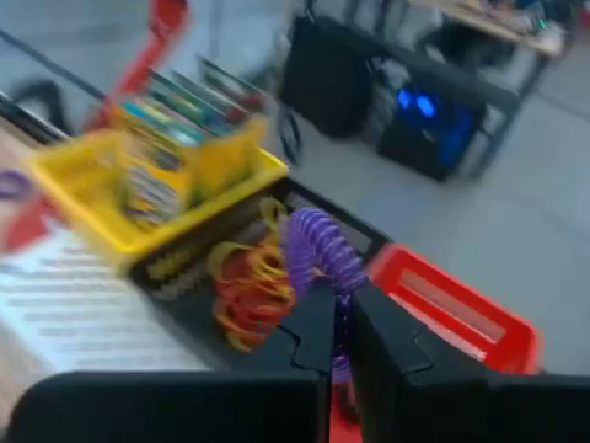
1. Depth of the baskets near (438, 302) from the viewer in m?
0.283 meters.
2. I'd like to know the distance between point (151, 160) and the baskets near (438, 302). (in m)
0.225 meters.
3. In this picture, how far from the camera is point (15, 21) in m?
2.697 meters.
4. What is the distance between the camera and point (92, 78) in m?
2.375 meters.
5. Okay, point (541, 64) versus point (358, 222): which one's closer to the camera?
Point (358, 222).
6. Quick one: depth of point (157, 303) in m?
0.250 meters.
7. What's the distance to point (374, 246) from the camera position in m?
0.300 meters.
